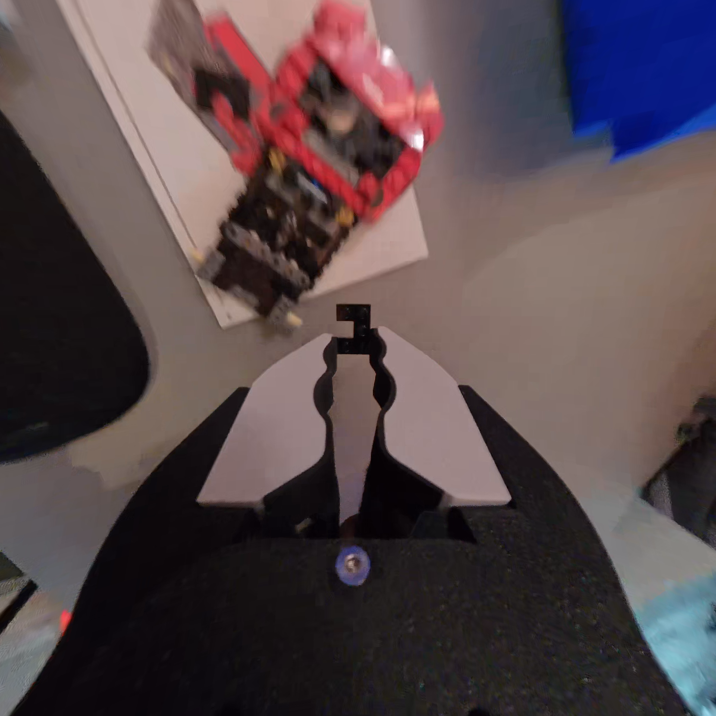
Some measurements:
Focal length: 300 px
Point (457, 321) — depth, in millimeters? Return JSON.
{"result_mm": 199}
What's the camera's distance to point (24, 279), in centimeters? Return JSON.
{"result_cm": 13.2}
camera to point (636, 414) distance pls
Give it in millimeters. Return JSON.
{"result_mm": 255}
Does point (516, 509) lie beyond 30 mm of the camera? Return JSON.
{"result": true}
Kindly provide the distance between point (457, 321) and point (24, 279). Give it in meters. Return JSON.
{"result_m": 0.223}
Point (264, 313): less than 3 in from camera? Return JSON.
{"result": false}
